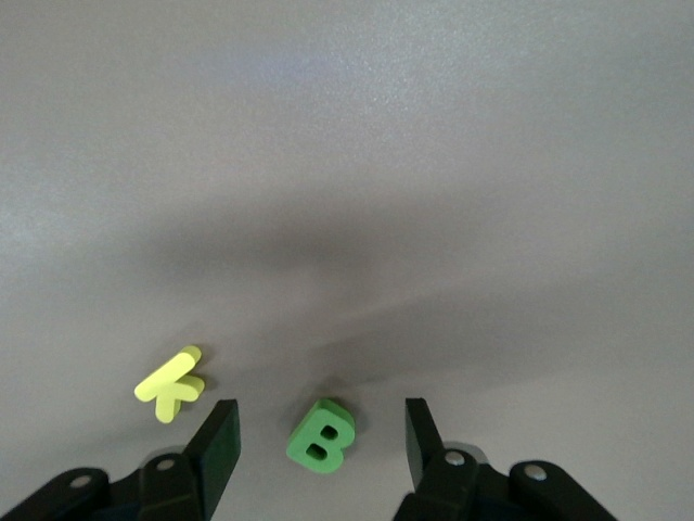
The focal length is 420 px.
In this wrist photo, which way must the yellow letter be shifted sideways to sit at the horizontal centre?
right
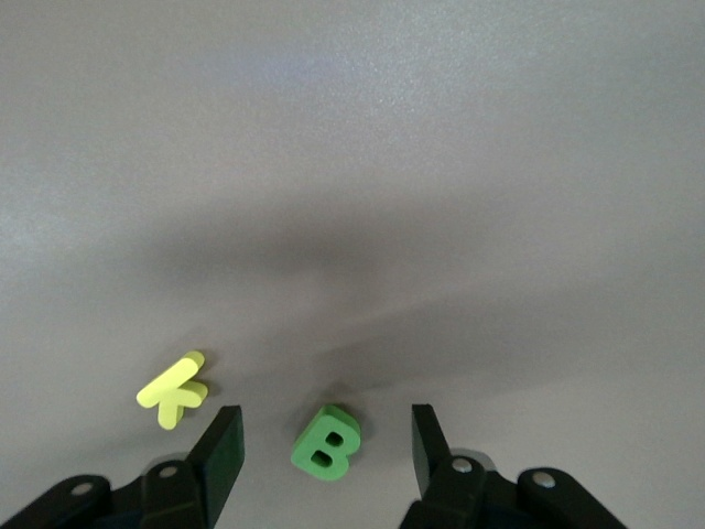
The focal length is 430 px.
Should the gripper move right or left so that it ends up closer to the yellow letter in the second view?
left
